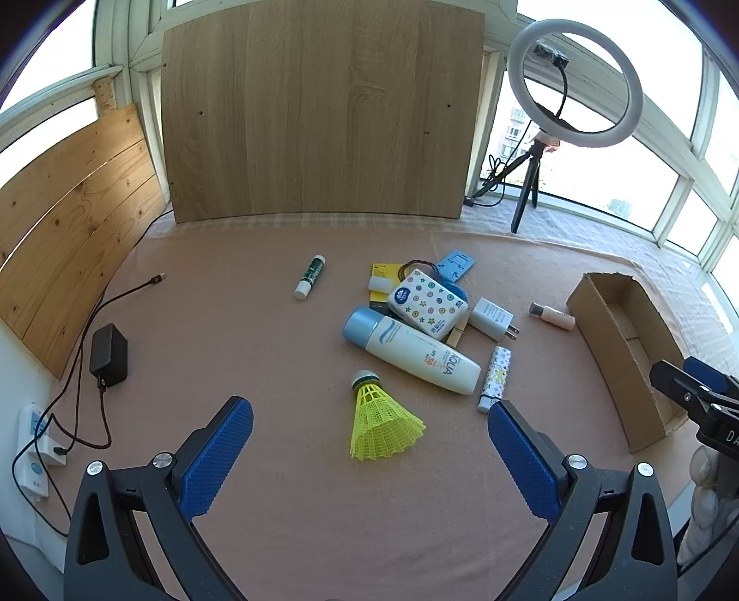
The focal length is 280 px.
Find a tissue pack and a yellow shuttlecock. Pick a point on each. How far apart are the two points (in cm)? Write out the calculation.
Tissue pack: pixel (427, 303), depth ~ 30.2 cm
Yellow shuttlecock: pixel (381, 423), depth ~ 19.4 cm
Offset in the image plane ~ 10.5 cm
Depth offset = 30.2 - 19.4 = 10.8 cm
Straight-line distance = sqrt(offset in the image plane**2 + depth offset**2) = sqrt(10.5**2 + 10.8**2) = 15.1 cm
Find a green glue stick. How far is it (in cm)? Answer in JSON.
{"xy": [310, 276], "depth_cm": 34.4}
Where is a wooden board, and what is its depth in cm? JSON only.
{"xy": [318, 111], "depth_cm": 35.7}
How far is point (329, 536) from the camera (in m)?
0.18
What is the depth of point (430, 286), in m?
0.31
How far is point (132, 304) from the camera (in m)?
0.31
